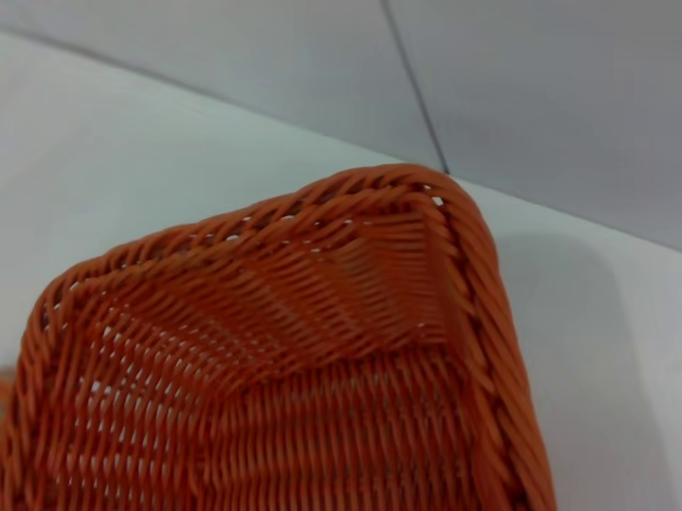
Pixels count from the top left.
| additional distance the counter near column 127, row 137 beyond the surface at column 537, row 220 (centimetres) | 15.4 |
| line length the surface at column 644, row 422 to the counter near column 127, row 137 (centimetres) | 38.4 |
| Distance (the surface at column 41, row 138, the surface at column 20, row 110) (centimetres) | 5.4 |
